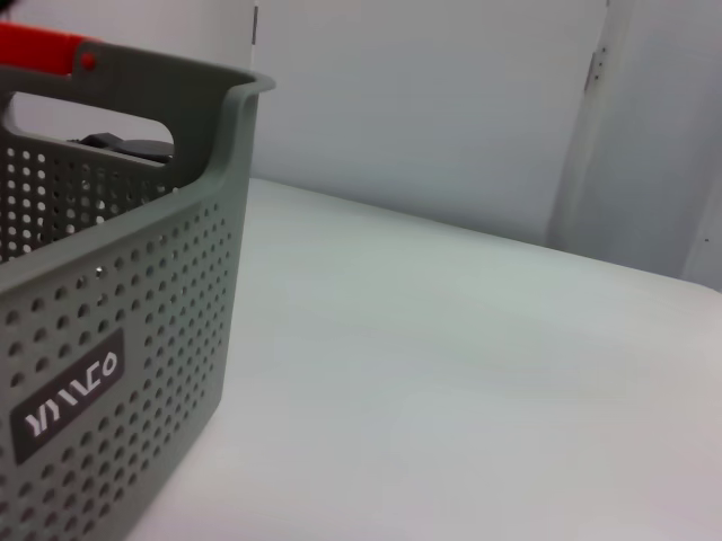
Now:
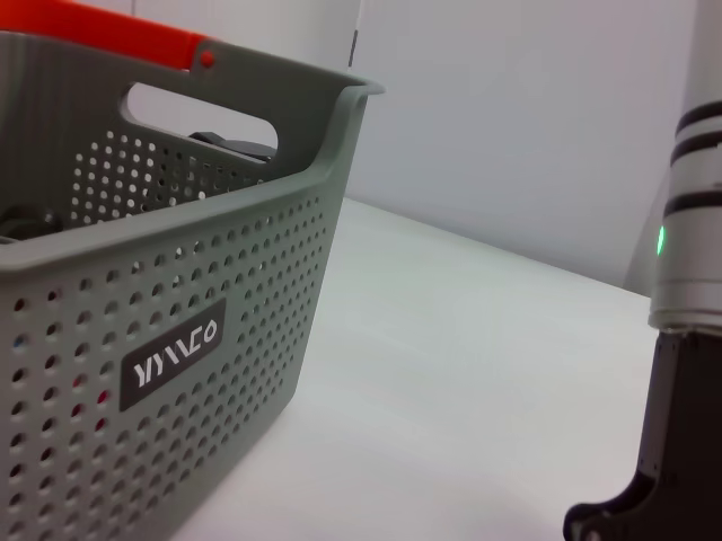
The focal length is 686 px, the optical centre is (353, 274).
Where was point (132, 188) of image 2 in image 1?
[26, 203]
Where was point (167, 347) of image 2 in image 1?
[61, 391]
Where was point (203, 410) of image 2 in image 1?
[115, 443]
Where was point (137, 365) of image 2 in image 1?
[28, 416]
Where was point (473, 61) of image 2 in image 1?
[377, 31]
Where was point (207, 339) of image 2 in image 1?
[107, 373]
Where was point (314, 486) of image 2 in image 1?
[246, 494]
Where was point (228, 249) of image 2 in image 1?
[117, 278]
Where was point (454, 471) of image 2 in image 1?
[386, 457]
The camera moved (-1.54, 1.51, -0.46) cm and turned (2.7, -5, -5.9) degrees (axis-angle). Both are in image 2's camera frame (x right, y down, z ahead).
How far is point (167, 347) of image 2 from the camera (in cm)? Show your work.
Same point in image 1: (61, 391)
Lens distortion: small
Corrected for the turn = (61, 391) rotated by (-2.7, 5, 5.9) degrees = (116, 393)
Parallax in x = 116 − 167 = -51 px
Pixels from centre = 116 − 353 = -237 px
Depth = (focal length × move right − pixels from centre × move ahead) ÷ parallax = (686 × (-1.54) − (-237) × (-0.46)) ÷ (-51) = (-1056.44 − 109.02) ÷ (-51) = -1165.46 ÷ (-51) = 22.9 cm
